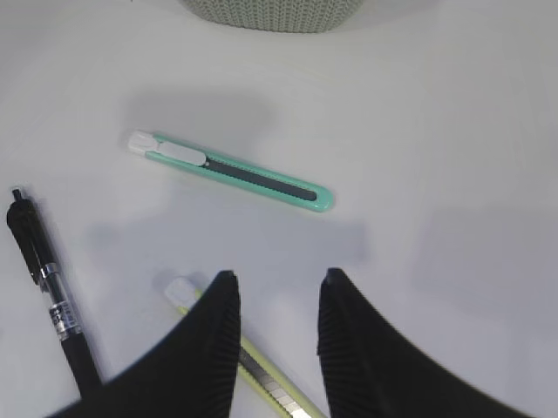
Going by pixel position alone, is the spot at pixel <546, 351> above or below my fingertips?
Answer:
below
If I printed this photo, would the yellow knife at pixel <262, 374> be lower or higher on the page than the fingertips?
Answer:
lower
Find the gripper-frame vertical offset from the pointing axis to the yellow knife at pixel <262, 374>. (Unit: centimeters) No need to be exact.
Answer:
down 11 centimetres
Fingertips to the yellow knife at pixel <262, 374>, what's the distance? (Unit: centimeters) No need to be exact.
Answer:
13 centimetres
